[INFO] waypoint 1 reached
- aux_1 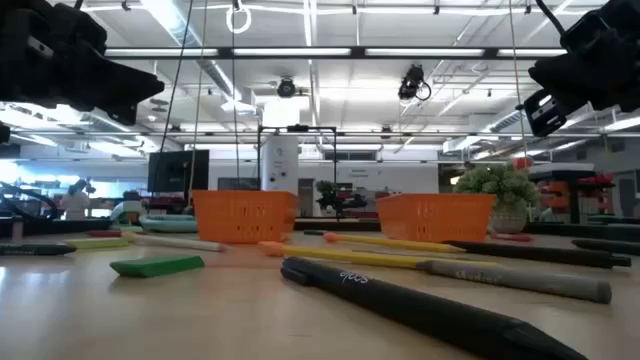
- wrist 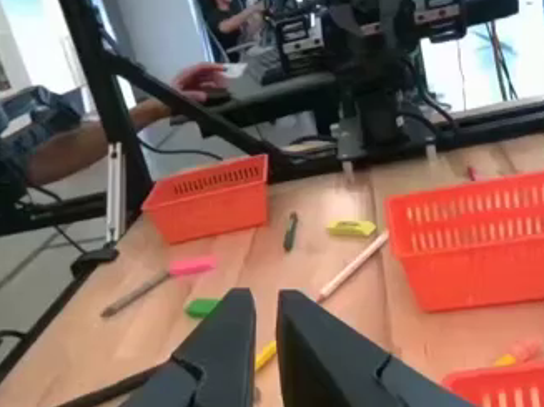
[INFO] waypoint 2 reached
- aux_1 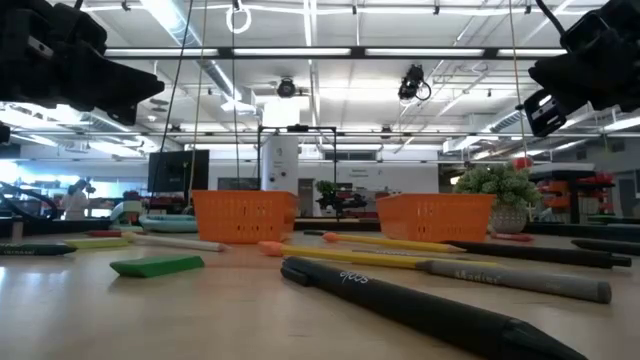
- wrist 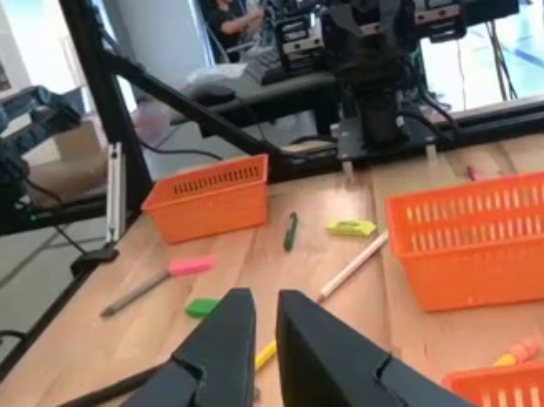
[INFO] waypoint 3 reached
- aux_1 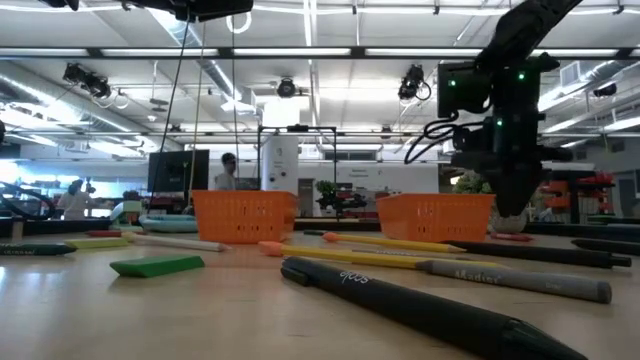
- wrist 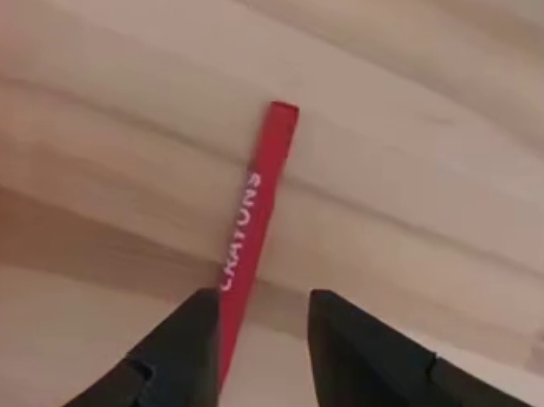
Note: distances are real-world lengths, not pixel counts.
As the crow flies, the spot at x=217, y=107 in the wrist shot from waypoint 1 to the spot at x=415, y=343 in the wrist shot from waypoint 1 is 63.9 cm.
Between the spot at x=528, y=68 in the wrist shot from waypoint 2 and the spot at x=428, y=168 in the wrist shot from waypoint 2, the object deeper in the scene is the spot at x=528, y=68 in the wrist shot from waypoint 2.
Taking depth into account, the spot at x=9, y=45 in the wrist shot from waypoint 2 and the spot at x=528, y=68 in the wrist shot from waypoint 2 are 334.3 cm apart.
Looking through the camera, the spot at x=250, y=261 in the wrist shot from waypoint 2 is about 55.7 cm away.
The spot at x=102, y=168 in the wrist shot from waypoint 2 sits 83.3 cm from the camera.
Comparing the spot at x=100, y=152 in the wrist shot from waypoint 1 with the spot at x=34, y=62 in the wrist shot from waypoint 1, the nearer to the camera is the spot at x=100, y=152 in the wrist shot from waypoint 1.
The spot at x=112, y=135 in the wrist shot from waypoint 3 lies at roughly 13.4 cm from the camera.
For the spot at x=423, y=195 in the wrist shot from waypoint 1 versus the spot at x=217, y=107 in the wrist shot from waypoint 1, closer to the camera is the spot at x=423, y=195 in the wrist shot from waypoint 1.
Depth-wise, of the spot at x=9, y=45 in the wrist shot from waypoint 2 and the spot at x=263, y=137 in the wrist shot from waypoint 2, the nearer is the spot at x=263, y=137 in the wrist shot from waypoint 2.
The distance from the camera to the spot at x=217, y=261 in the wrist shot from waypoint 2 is 57.5 cm.
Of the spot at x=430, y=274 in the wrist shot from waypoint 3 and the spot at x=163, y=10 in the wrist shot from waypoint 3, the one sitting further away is the spot at x=430, y=274 in the wrist shot from waypoint 3.
